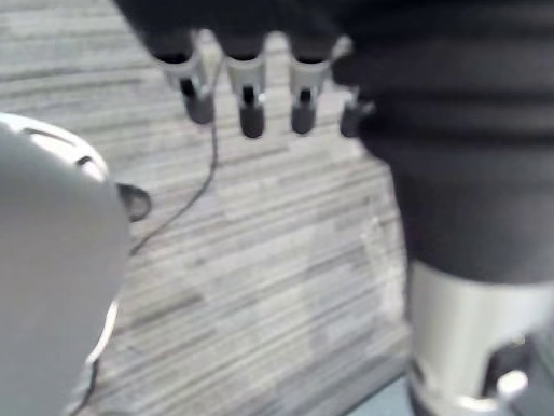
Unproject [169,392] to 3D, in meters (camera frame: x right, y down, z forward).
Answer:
(-0.188, 0.323, 0.567)

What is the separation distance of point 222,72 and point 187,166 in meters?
0.21

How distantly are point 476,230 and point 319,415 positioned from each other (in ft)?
2.45

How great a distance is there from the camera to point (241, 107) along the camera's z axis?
0.14m

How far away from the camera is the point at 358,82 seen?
0.07 metres

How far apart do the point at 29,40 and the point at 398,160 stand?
669mm

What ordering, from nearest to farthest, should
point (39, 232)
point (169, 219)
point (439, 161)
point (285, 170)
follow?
point (439, 161)
point (39, 232)
point (169, 219)
point (285, 170)

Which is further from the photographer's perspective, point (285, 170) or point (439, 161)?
point (285, 170)

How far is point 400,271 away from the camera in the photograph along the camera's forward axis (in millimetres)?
814

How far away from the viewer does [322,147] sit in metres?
0.75

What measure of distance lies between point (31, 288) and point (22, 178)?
48 millimetres

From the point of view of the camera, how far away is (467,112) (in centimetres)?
6.3

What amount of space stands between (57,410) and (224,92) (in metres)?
0.60

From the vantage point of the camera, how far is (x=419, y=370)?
117mm

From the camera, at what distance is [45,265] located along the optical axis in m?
0.14

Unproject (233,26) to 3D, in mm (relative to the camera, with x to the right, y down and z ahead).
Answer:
(-10, -43, 77)

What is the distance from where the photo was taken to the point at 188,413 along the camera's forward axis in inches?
22.70

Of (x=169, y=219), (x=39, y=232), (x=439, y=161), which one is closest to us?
(x=439, y=161)

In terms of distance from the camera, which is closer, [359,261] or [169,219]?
[169,219]

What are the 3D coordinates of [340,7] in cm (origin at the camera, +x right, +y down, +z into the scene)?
(1.2, -3.8, 6.1)

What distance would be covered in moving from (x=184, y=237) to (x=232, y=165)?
0.559 feet

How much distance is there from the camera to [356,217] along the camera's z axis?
77.1cm

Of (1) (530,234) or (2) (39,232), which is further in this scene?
(2) (39,232)
